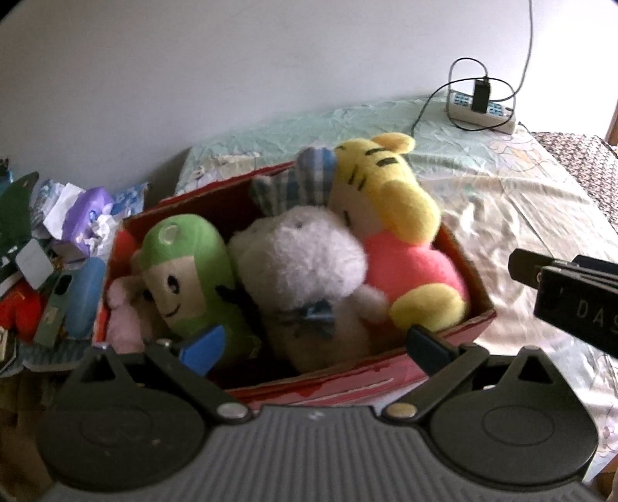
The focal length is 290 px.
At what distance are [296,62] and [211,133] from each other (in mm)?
247

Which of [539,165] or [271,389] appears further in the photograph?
[539,165]

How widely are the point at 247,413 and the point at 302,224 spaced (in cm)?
13.0

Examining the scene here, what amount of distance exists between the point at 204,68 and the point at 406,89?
45.6cm

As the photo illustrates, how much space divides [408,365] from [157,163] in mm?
690

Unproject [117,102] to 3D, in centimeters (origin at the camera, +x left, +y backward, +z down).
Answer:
(44.4, -45.2, -33.7)

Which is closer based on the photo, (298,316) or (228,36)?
(298,316)

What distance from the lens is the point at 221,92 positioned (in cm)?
51.1

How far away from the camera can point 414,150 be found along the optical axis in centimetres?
46.2

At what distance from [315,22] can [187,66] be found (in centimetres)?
27.3

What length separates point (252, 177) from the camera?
0.251 m

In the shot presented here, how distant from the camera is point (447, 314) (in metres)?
0.144

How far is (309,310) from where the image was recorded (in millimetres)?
174

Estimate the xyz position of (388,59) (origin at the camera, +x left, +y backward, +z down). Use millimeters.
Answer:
(-156, -511, -430)

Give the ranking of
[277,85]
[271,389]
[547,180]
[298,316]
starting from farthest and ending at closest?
[277,85]
[547,180]
[298,316]
[271,389]

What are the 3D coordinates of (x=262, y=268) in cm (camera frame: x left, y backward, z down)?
(3.2, -16.2, 0.8)

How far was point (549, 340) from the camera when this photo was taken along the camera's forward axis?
23.5cm

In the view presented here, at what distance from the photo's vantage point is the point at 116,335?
0.176 m

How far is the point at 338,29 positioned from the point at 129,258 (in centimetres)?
55.4

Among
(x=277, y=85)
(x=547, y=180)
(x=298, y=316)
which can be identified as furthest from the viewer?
(x=277, y=85)

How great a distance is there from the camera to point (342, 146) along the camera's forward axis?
0.206 meters

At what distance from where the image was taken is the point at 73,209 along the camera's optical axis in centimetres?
41.9

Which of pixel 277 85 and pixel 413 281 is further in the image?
pixel 277 85
